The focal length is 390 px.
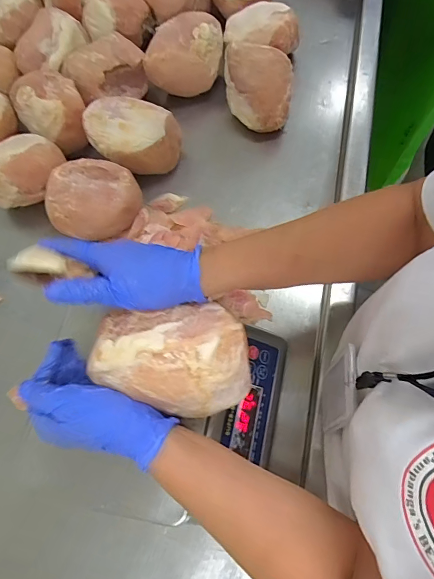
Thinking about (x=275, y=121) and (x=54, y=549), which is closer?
(x=54, y=549)

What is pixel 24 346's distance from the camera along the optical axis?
61.4cm

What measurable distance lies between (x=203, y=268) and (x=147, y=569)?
385mm

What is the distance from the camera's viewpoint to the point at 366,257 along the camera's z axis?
0.34 m

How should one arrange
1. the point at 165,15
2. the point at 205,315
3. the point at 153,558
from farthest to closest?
the point at 165,15
the point at 153,558
the point at 205,315

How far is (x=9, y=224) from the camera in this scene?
706 mm

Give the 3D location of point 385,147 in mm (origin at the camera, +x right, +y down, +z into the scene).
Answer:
(510, -429, 1132)

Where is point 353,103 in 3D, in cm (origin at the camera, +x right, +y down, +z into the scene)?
(23.9, -32.5, 65.8)

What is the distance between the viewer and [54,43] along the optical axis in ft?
2.29

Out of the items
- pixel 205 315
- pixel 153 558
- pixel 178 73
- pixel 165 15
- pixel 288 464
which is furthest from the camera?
pixel 165 15

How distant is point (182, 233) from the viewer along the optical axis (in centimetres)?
61.3

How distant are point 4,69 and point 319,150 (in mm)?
573

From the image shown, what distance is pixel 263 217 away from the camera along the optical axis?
62.2cm

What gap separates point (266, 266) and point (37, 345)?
429mm

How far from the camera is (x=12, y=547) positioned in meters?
0.50

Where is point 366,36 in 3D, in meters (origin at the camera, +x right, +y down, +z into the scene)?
(0.273, -0.463, 0.684)

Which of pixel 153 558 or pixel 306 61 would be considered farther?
pixel 306 61

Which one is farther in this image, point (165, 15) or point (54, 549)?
point (165, 15)

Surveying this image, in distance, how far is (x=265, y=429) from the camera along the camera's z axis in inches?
18.74

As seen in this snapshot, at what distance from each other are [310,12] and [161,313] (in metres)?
0.75

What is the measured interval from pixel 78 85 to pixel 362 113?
0.48m

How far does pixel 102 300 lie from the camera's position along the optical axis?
13.95 inches

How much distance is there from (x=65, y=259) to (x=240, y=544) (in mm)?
285
